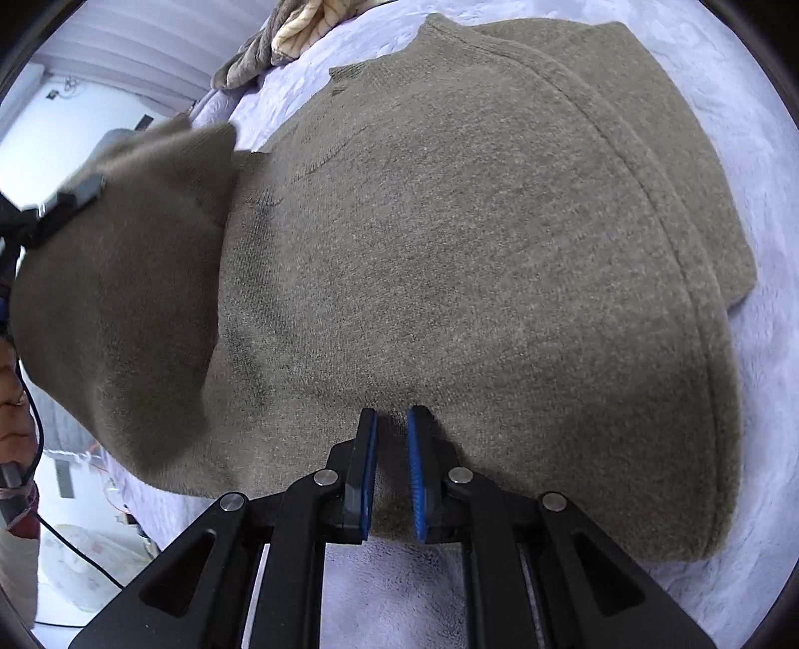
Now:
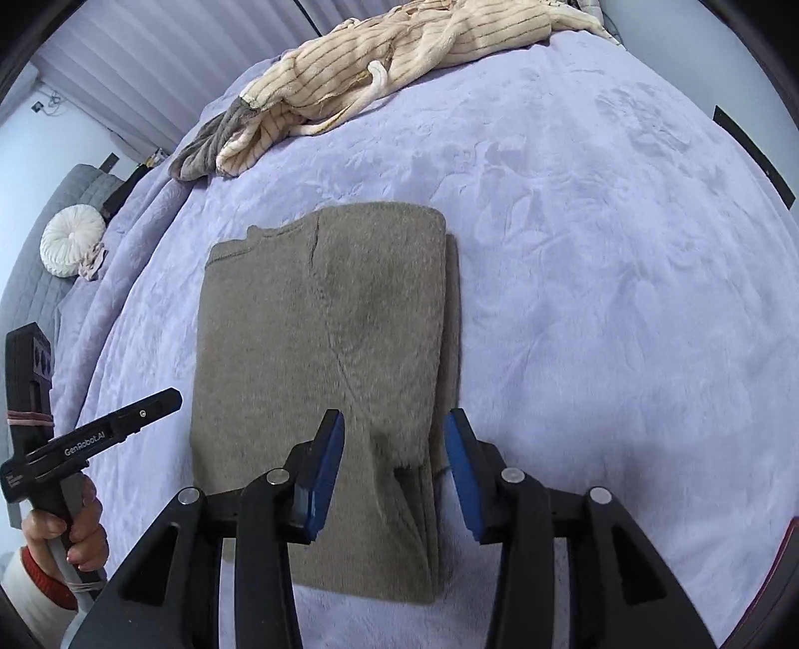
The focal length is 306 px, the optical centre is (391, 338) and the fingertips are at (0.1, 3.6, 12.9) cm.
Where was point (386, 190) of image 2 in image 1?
[521, 4]
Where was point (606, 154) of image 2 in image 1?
out of view
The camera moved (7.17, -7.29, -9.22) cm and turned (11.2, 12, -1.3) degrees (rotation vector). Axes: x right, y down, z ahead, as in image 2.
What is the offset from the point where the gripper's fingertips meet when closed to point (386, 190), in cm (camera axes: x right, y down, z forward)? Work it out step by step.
Match in image 1: (521, 4)
Lens distortion: too large to triangulate
Depth by eye ≈ 24.3 cm
Right of the camera ≈ -0.4 cm
Down from the camera ≈ -12.8 cm
Offset = (right, down, depth) − fingertips = (-0.4, -12.8, 24.3) − (0.1, 3.6, 12.9) = (-0.5, -16.4, 11.4) cm
Is that point where the fingertips would close? no
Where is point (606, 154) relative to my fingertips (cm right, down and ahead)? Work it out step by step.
Match in image 1: out of view, so can't triangulate
Depth by eye ≈ 15.9 cm
Right of the camera ≈ 16.6 cm
Down from the camera ≈ -14.2 cm
Offset = (right, down, depth) − fingertips = (16.6, -14.2, 15.9) − (0.1, 3.6, 12.9) = (16.5, -17.8, 3.0) cm
Is that point where the fingertips would close? no
